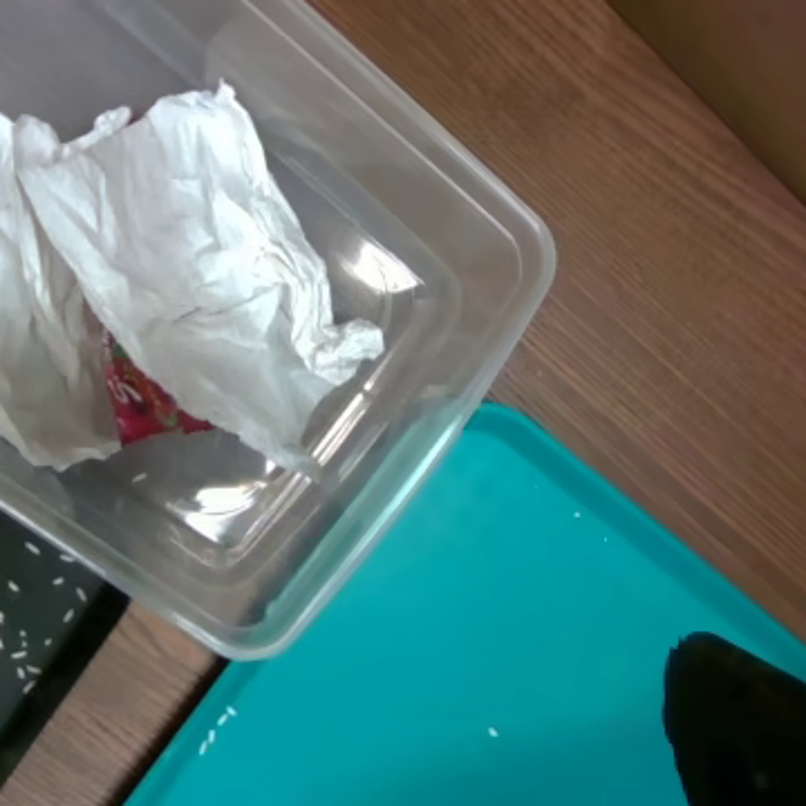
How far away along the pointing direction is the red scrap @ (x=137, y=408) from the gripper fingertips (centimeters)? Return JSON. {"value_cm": 17.5}
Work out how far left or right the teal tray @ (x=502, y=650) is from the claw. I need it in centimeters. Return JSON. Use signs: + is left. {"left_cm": -8.9}
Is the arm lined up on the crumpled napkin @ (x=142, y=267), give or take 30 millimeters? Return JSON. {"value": false}
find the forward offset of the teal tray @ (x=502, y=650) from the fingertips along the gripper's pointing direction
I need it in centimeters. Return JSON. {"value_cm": 20.3}
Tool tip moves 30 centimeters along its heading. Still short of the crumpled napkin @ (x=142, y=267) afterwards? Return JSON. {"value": false}
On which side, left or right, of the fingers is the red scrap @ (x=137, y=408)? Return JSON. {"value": "left"}
